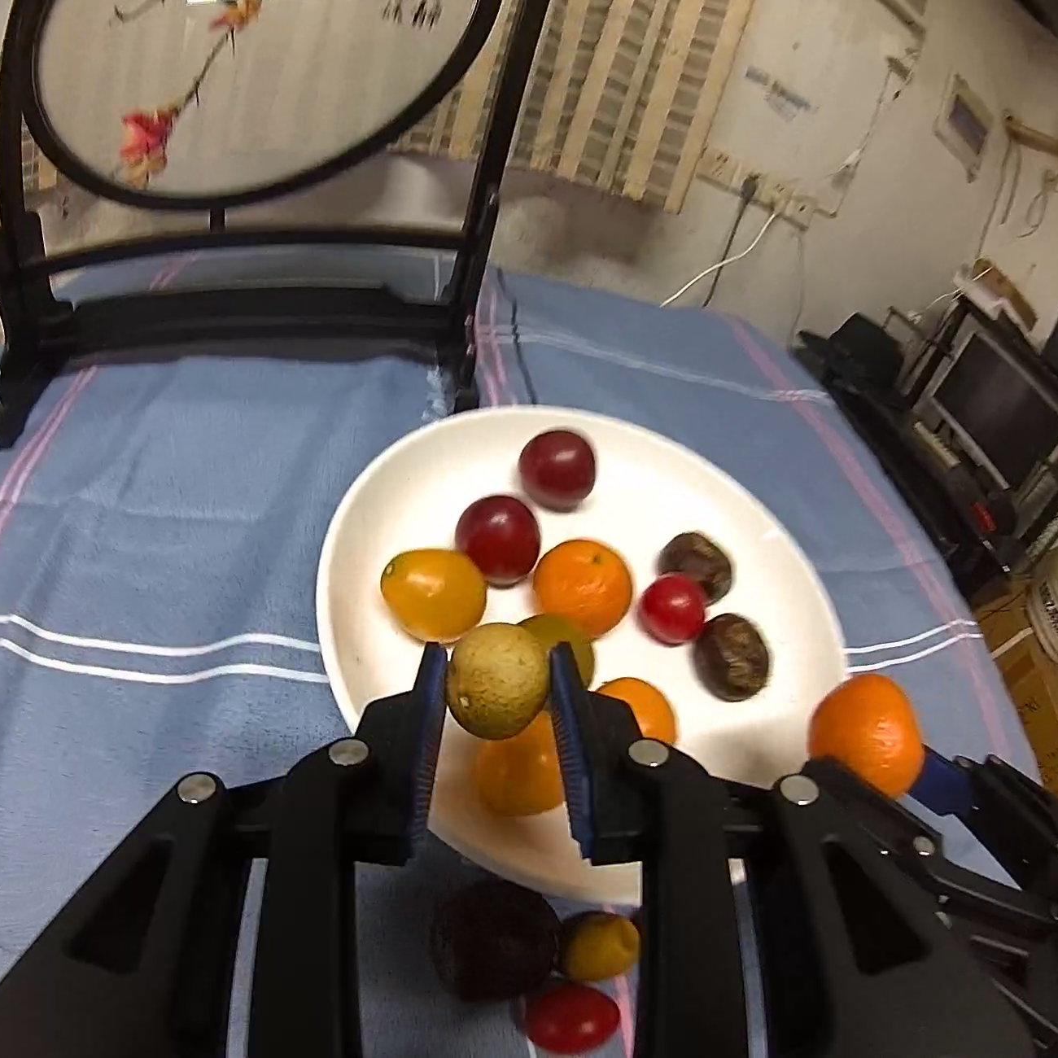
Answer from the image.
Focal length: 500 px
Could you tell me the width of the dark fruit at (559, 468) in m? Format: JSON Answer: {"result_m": 0.039}
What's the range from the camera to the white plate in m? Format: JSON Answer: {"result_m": 0.291}
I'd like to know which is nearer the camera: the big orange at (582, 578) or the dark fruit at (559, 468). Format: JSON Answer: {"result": "big orange"}
